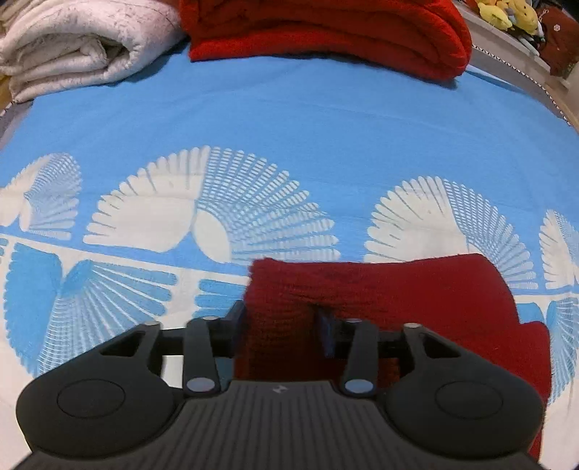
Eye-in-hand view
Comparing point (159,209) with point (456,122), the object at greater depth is point (456,122).
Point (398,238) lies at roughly 274mm from the camera.
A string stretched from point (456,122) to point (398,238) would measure 304mm.
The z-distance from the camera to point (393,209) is 290mm.
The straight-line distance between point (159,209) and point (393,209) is 264mm.
